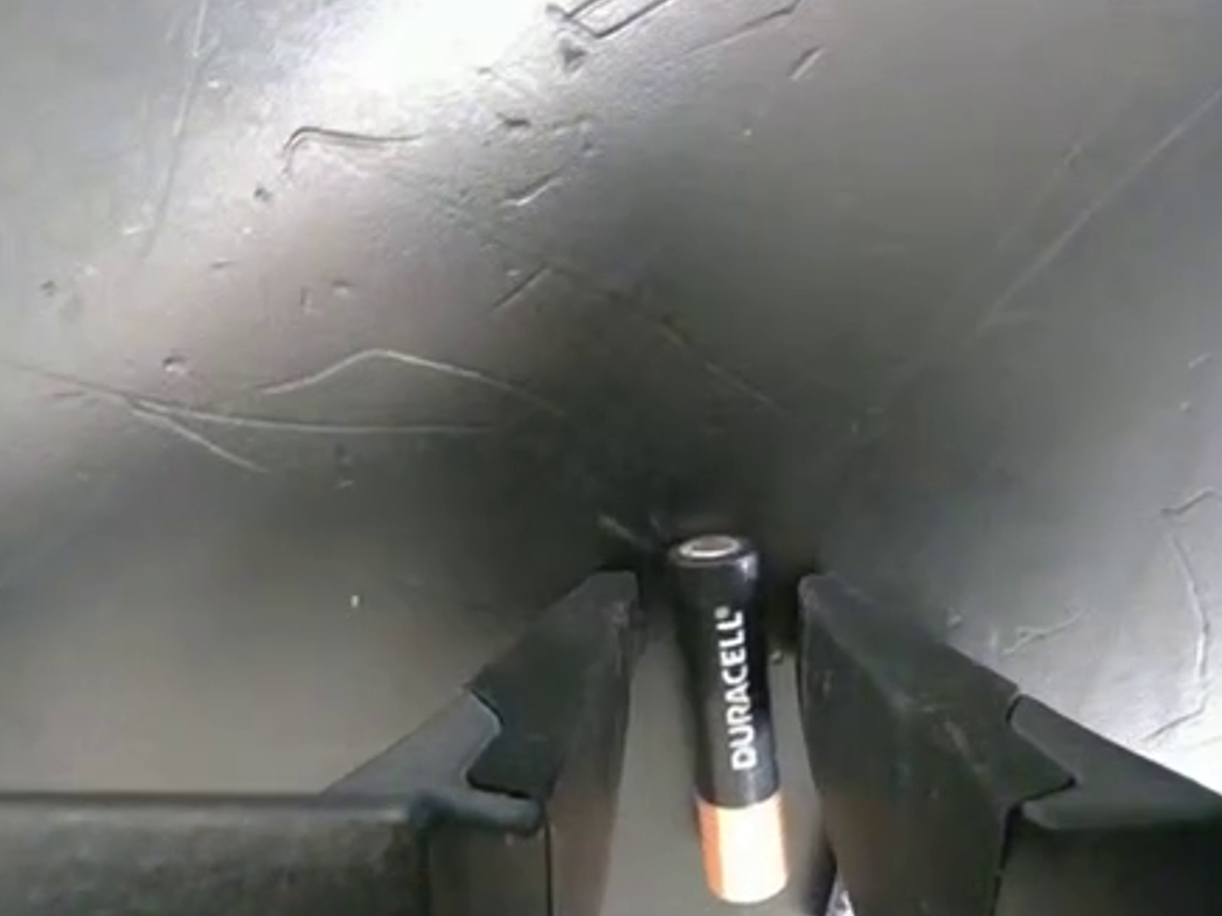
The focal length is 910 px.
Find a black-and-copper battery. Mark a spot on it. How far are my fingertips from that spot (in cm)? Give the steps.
Where the fingertips would meet: pixel (705, 621), depth ≈ 11.0 cm
Black-and-copper battery: pixel (714, 566), depth ≈ 10.4 cm
Ahead = object depth - fingertip depth = 10.4 - 11.0 = -0.6 cm
Right of the fingertips ≈ 0.1 cm
Down from the fingertips ≈ -0.7 cm
Distance = √(ahead² + right² + down²) = √((-0.6)² + 0.1² + (-0.7)²) = 0.9 cm
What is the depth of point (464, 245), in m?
0.099
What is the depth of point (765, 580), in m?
0.110
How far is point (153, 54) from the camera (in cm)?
9.3
